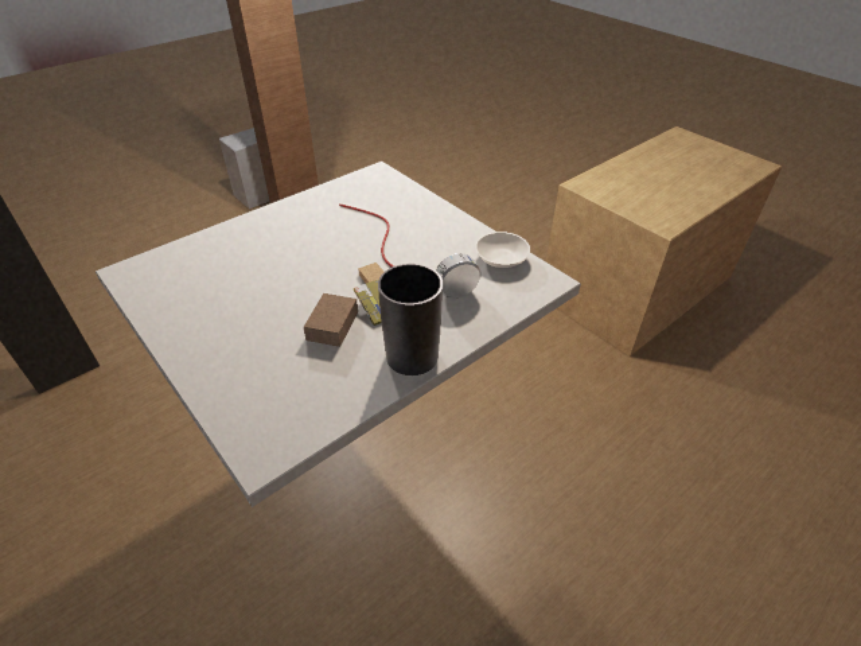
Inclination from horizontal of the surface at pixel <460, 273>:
89°
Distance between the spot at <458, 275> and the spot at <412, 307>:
23.4 cm
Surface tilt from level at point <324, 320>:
0°
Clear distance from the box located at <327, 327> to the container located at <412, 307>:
8.1 cm
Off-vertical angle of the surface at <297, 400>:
90°
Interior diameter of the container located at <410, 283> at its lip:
9.3 cm
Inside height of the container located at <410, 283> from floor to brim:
15.4 cm
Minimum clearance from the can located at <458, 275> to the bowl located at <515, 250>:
4.8 cm
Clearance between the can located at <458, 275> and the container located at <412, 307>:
10.0 cm
